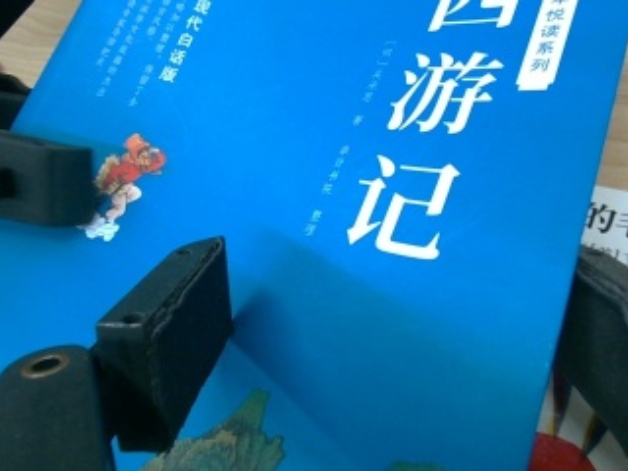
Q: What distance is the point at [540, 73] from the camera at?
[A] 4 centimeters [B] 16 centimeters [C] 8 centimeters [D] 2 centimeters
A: [C] 8 centimeters
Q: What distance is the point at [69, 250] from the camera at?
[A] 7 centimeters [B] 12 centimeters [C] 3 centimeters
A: [B] 12 centimeters
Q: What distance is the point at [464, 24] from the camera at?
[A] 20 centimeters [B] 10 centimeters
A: [B] 10 centimeters
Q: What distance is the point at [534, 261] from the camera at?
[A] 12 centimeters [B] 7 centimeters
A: [B] 7 centimeters
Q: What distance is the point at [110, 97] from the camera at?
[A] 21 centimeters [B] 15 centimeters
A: [B] 15 centimeters
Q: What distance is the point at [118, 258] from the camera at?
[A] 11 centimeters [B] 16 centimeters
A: [A] 11 centimeters
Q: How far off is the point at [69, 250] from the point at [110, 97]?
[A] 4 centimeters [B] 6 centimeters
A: [B] 6 centimeters
